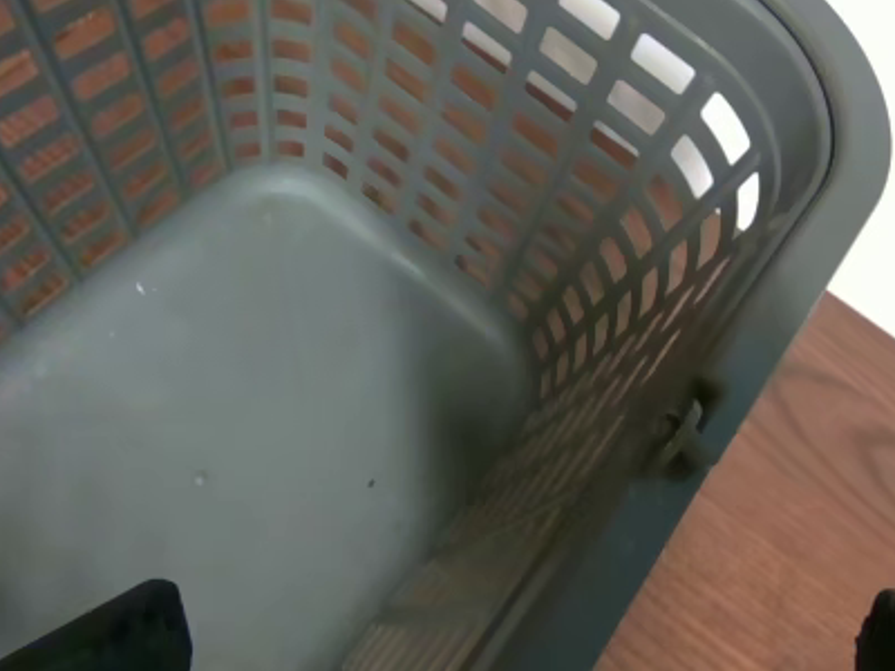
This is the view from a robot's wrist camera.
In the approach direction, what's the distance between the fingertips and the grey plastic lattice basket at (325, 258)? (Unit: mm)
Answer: 370 millimeters.
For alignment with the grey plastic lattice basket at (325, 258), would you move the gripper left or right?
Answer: Left.
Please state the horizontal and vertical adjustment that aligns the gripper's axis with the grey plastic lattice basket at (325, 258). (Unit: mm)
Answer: 127 millimeters to the left, then 65 millimeters down.
